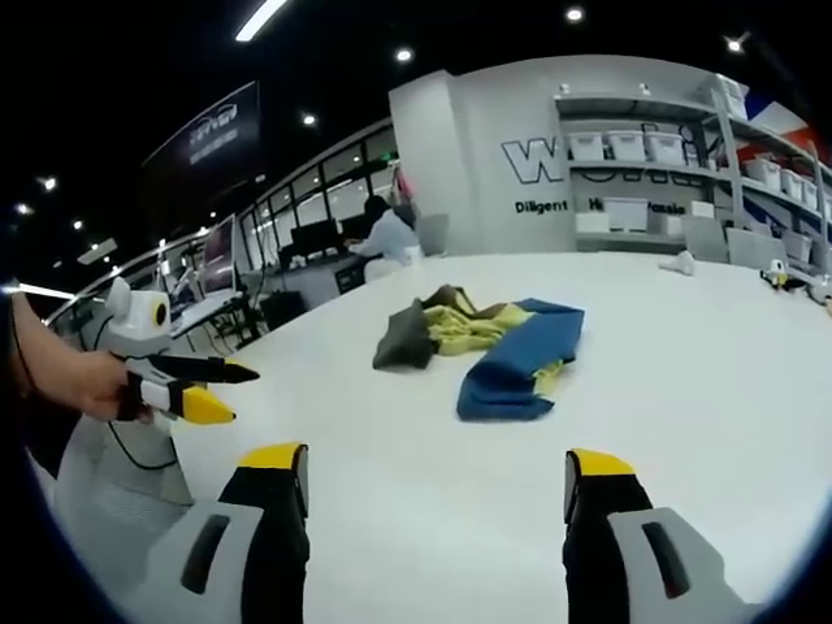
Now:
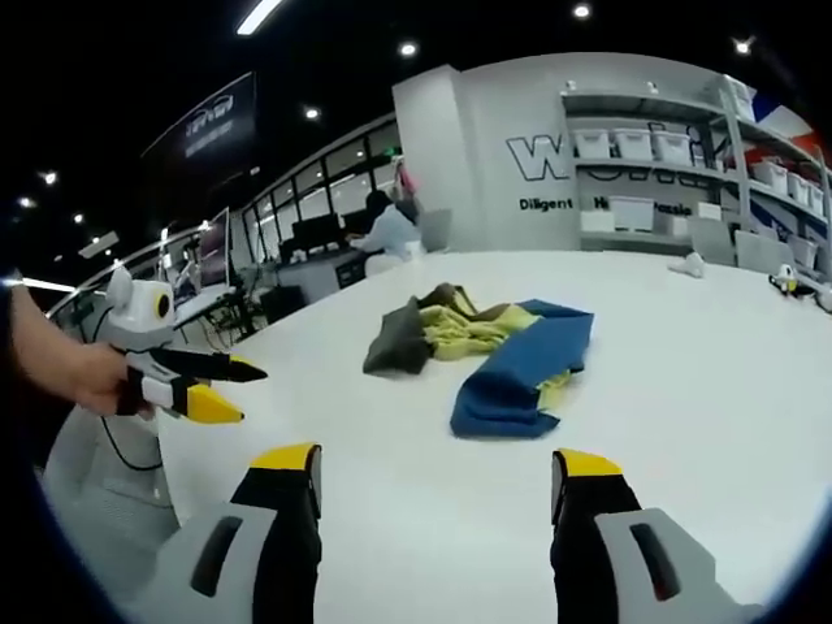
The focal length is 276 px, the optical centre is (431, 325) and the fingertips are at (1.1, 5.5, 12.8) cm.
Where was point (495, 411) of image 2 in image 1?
[496, 396]
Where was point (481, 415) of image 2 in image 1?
[484, 400]
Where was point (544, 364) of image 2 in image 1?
[538, 354]
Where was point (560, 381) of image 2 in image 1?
[554, 370]
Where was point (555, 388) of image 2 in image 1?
[550, 376]
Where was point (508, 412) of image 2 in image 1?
[508, 396]
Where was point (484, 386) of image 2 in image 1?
[486, 375]
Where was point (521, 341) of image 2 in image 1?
[518, 335]
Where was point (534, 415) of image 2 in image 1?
[531, 398]
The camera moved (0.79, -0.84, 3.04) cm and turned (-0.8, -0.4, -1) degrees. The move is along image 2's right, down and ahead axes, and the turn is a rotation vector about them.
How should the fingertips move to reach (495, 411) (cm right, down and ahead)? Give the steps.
In image 1: (496, 396)
Lens distortion: small
Without the rotation = (496, 396) rotated by (0.8, 0.4, 1) degrees = (497, 393)
Parallax in y = 393 - 411 = -18 px
Pixels from centre = 393 - 325 = 68 px
Depth = (focal length * move down - pixels from centre * move ahead) / parallax = (276 * (-0.84) - 68 * 3.04) / (-18) = (-231.84 - 206.72) / (-18) = -438.56 / (-18) = 24.4 cm
Right of the camera ≈ 6.0 cm
Down from the camera ≈ 8.0 cm
Offset = (right, down, depth) - fingertips = (6.0, 8.0, 24.4) - (1.1, 5.5, 12.8) = (4.9, 2.5, 11.6) cm
Between the fingers? no
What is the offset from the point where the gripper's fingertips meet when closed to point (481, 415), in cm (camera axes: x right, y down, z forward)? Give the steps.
In image 1: (484, 400)
Lens distortion: too large to triangulate
Estimated depth ≈ 24.1 cm
Right of the camera ≈ 4.6 cm
Down from the camera ≈ 8.3 cm
Offset = (right, down, depth) - fingertips = (4.6, 8.3, 24.1) - (1.1, 5.5, 12.8) = (3.5, 2.8, 11.3) cm
Between the fingers? no
